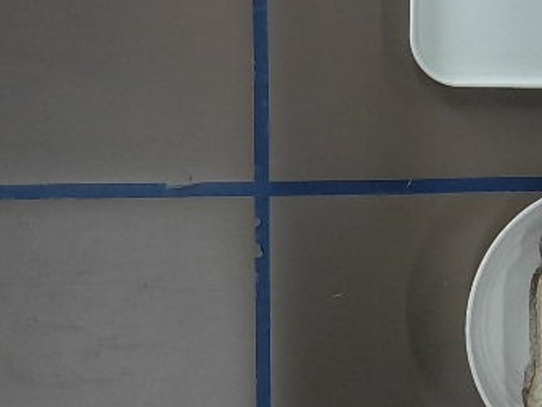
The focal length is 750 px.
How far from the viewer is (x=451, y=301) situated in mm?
513

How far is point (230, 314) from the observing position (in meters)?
0.512

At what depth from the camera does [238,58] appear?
50.3 centimetres

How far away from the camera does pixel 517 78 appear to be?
50.2cm

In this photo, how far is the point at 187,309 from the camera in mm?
511

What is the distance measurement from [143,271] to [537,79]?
0.299 m

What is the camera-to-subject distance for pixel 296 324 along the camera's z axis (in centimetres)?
51.3

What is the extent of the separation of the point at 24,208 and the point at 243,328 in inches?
6.56

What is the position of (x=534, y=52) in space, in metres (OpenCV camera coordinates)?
(0.181, -0.104, 0.503)

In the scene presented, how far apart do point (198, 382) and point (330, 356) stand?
92 mm

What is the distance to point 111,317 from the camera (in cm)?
51.1

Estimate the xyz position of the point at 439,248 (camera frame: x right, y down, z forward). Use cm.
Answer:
(11.7, 3.1, 51.1)

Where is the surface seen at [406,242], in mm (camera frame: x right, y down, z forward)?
(93, 27, 511)

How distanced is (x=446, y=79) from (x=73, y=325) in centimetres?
30.1

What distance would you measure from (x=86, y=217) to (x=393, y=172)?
0.209 metres

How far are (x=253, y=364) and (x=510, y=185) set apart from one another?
0.709 ft

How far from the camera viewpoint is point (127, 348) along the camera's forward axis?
51.2 centimetres

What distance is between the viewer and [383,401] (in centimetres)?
51.6
